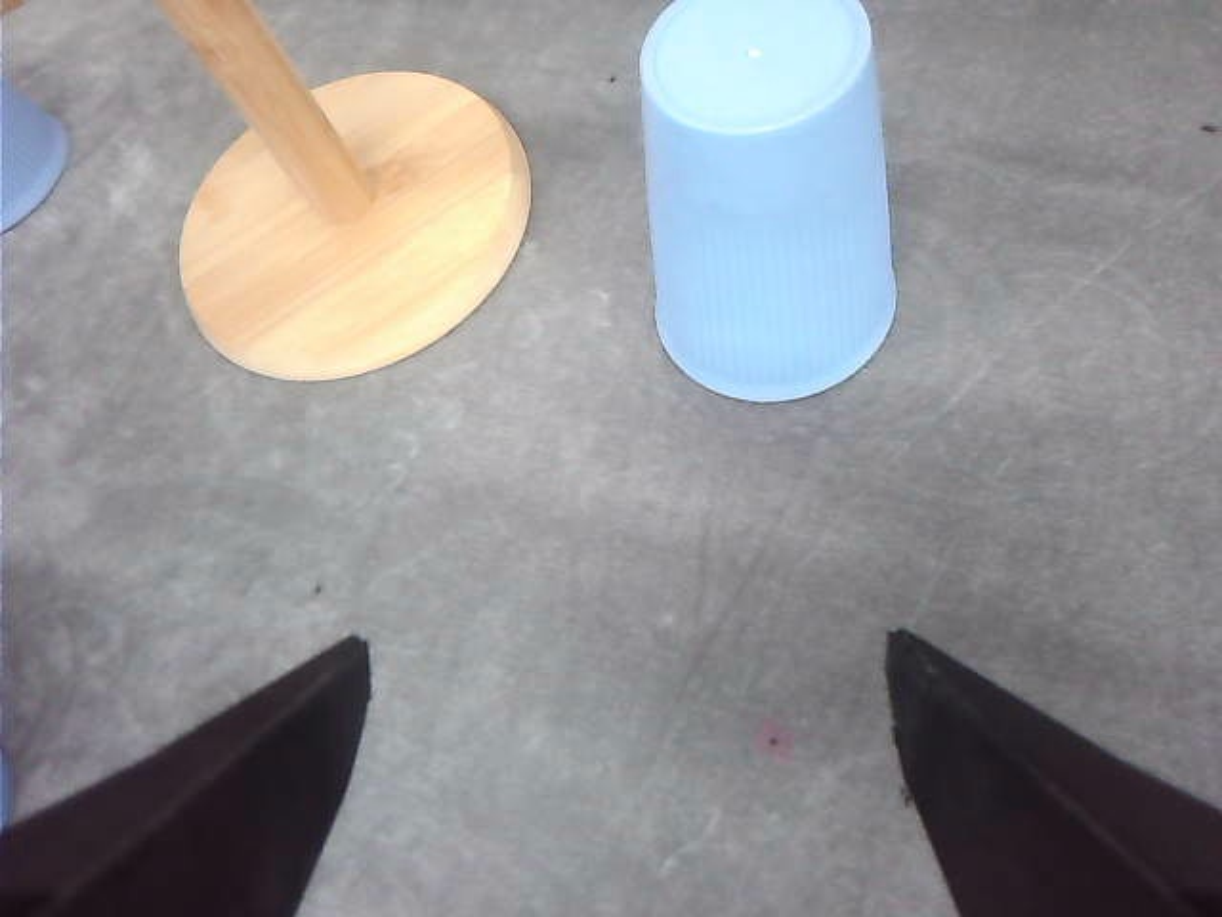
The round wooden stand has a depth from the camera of 34.5 cm.
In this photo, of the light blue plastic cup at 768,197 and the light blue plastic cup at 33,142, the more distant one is the light blue plastic cup at 33,142.
